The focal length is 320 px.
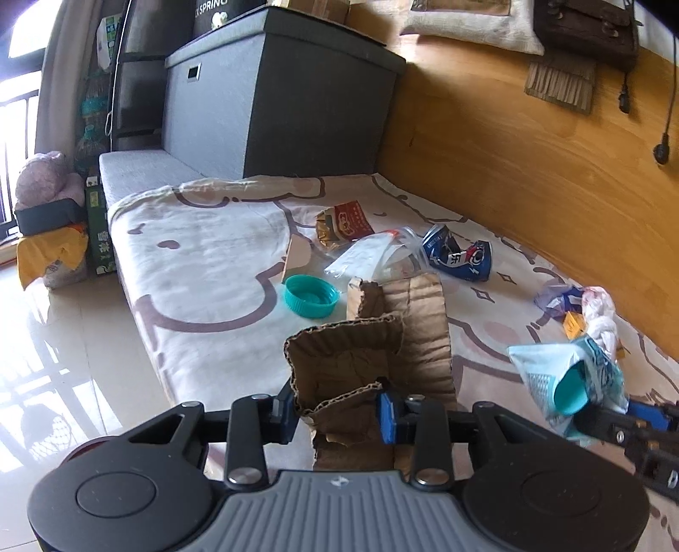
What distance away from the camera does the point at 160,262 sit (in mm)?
295

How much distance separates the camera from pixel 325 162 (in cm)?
61.3

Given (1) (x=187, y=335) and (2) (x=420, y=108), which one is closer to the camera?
(1) (x=187, y=335)

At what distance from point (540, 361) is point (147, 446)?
0.604ft

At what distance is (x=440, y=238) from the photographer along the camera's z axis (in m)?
0.396

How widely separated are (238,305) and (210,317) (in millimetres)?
30

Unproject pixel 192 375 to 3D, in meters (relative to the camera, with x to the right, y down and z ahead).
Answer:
(-0.099, 0.045, 0.197)

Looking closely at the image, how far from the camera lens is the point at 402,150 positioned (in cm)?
67.0

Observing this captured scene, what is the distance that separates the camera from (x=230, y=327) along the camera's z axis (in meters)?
0.242

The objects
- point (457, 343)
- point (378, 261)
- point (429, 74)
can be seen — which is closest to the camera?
point (457, 343)

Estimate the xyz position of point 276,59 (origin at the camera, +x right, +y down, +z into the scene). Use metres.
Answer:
(-0.105, -0.425, 0.406)

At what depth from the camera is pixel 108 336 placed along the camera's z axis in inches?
34.59

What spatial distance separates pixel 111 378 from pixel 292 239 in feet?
2.615

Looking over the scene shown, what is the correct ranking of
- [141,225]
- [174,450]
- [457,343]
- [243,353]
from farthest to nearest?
[141,225]
[457,343]
[243,353]
[174,450]

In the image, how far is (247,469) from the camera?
0.207ft

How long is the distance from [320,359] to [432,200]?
628 mm

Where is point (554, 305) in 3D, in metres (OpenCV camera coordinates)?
(0.293, -0.007, 0.357)

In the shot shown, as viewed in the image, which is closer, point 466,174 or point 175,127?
point 466,174

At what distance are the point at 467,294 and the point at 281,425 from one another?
1.111 feet

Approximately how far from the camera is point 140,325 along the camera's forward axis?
9.26 inches

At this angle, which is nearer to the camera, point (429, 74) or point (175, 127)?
point (429, 74)

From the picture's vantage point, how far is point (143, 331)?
23.0cm

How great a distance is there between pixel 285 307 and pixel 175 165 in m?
0.685
